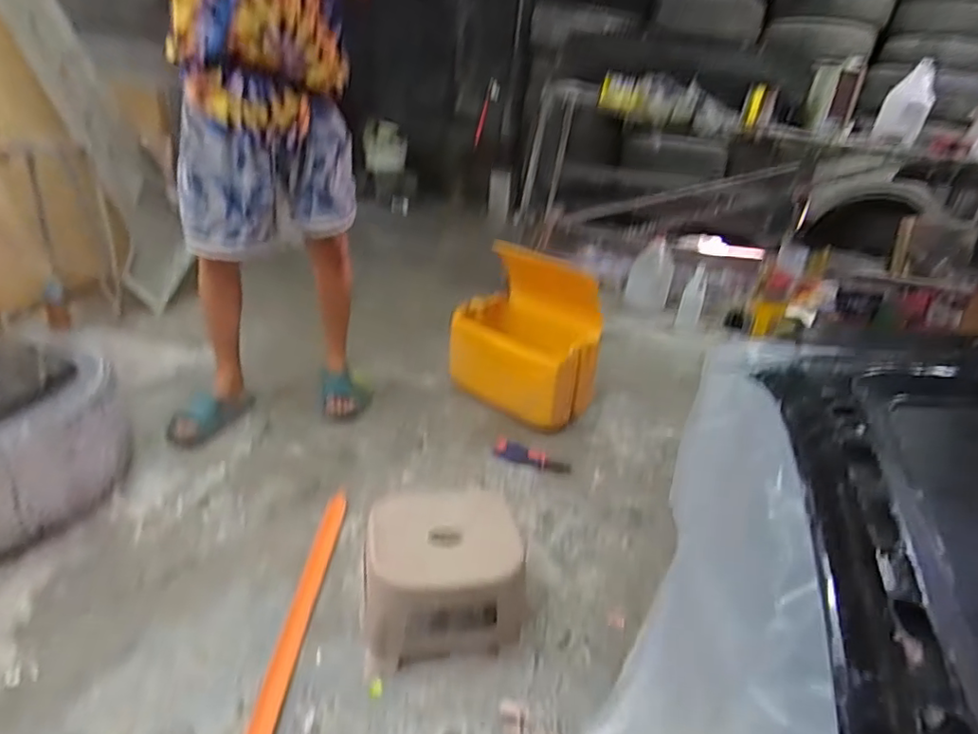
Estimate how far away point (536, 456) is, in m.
1.490
